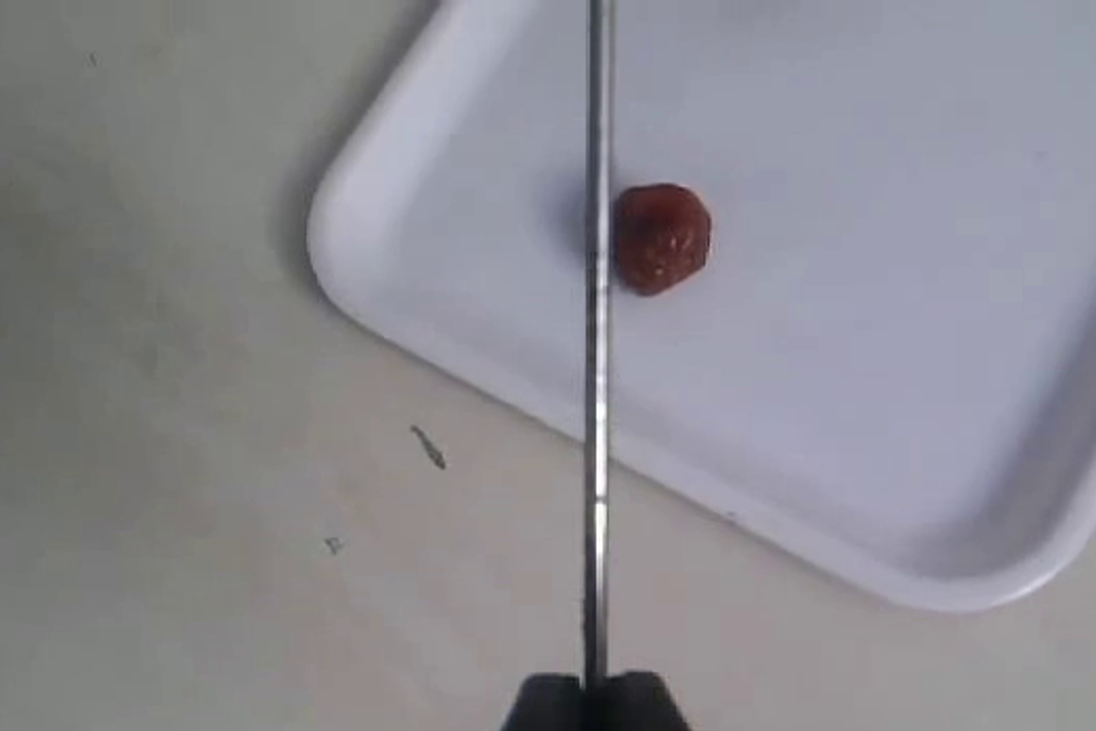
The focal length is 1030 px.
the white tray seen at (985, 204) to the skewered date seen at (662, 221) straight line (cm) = 7.3
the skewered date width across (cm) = 2.2
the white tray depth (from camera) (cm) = 23.6
